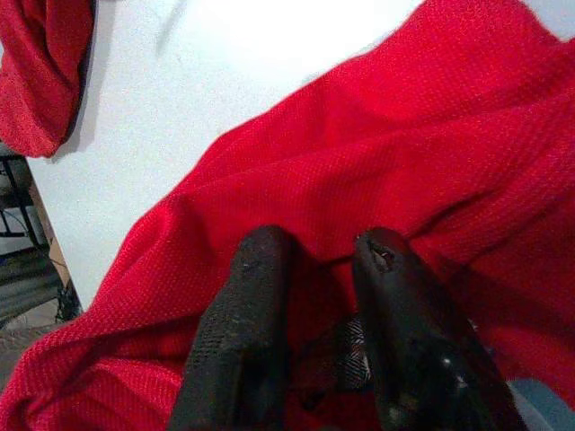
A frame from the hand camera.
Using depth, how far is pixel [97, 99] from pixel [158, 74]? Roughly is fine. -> About 12 cm
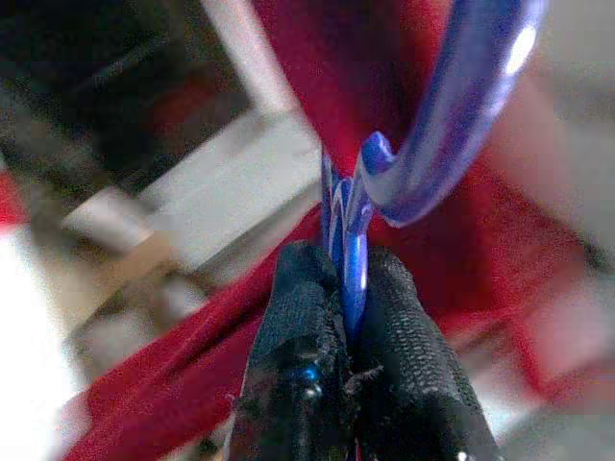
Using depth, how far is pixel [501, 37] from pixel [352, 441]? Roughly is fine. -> About 6 cm
